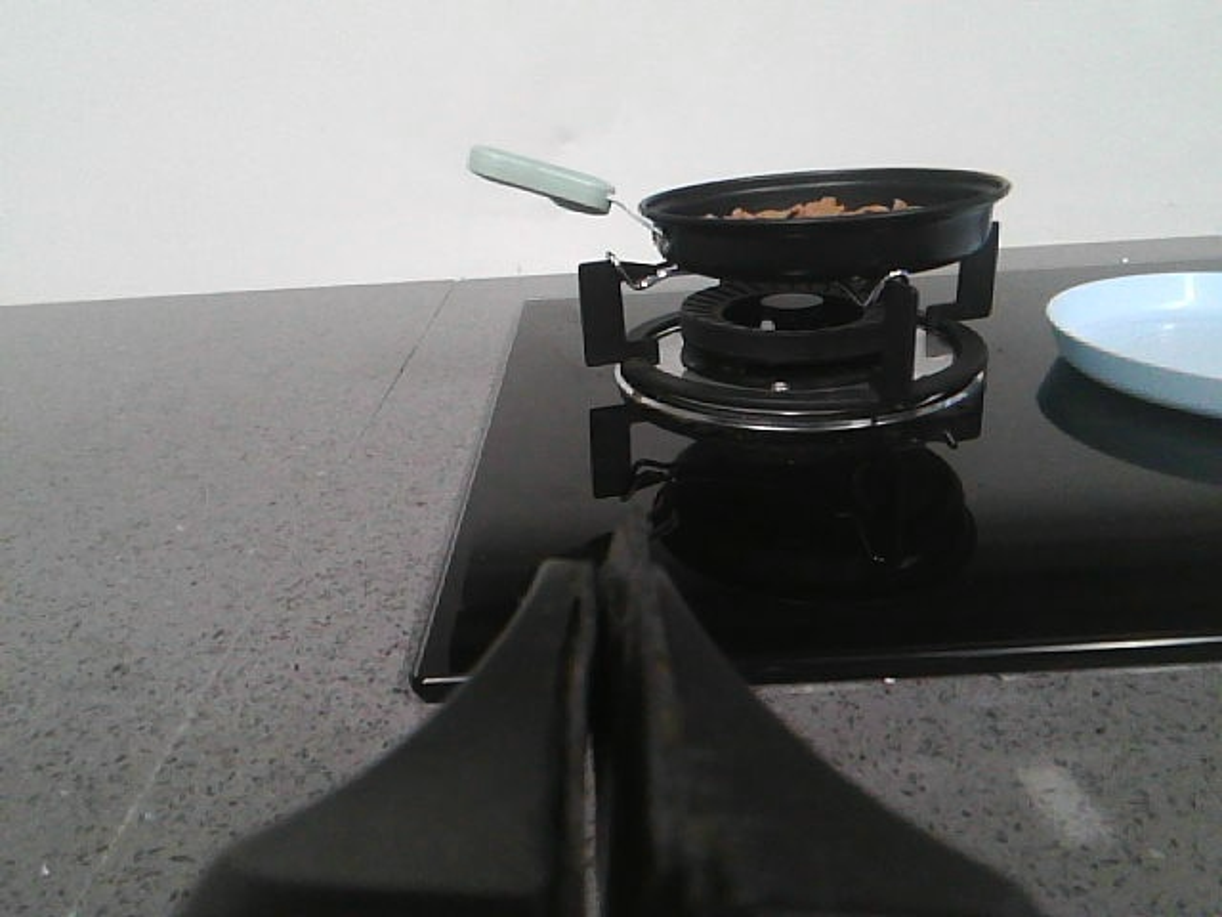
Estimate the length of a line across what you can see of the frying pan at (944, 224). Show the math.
Actual size: about 14.3 cm
Edge pixels: (652, 232), (990, 218)
Size in pixels = sqrt((990 - 652)^2 + (232 - 218)^2) = 338 px
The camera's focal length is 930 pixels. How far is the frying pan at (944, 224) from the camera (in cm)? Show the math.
Depth = focal length * actual size / size in pixels = 930 * 14.3 / 338 = 39.3 cm
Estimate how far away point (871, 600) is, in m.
0.278
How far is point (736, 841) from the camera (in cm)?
6.2
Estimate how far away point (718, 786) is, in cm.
7.0
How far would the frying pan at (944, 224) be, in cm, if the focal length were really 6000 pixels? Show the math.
Depth = focal length * actual size / size in pixels = 6000 * 14.3 / 338 = 253.8 cm
